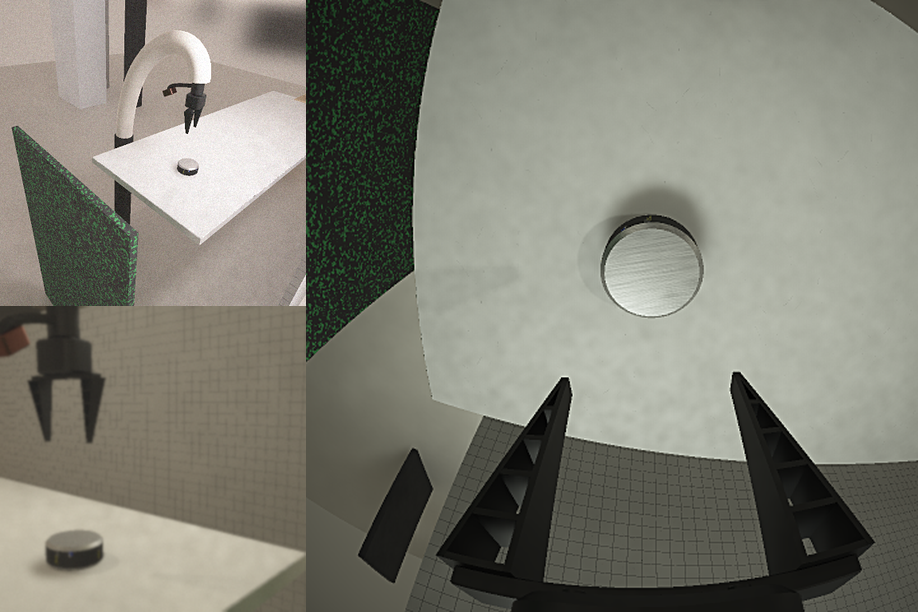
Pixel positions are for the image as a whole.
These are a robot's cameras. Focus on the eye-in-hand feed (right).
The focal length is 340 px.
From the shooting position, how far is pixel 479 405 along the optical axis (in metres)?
0.419

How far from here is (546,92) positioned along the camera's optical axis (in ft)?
0.796

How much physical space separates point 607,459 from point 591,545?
205mm

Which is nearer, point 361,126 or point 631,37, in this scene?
point 631,37

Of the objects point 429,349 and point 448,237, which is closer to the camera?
point 448,237

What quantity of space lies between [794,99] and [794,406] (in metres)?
0.350

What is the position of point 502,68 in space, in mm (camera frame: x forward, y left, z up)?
(233, 97, 199)

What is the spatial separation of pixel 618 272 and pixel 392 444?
212.5cm

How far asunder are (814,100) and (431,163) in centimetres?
34.8

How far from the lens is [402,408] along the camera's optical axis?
148.3cm

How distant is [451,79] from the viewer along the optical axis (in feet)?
0.782

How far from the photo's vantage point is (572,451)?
69.2 cm

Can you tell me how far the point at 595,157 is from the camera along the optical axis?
0.266 metres

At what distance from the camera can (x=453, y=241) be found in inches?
12.33

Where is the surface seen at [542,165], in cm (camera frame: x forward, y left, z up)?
(27.3, 6.1, 11.9)

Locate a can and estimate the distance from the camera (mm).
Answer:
(652,266), 271 mm

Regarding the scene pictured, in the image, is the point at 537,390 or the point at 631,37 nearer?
the point at 631,37

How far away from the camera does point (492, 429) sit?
27.34 inches
